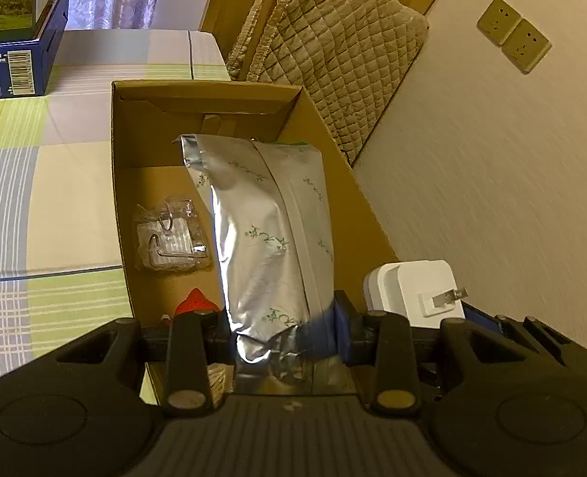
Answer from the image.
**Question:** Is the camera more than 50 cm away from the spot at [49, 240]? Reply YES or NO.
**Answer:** NO

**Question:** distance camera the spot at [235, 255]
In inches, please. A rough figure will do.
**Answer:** 5 in

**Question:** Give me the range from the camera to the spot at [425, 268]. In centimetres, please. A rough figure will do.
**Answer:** 21 cm

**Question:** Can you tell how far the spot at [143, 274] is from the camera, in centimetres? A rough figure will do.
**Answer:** 34 cm

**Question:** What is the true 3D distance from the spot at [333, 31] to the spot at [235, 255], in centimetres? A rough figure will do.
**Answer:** 66 cm

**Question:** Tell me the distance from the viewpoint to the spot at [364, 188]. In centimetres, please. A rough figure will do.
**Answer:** 100 cm

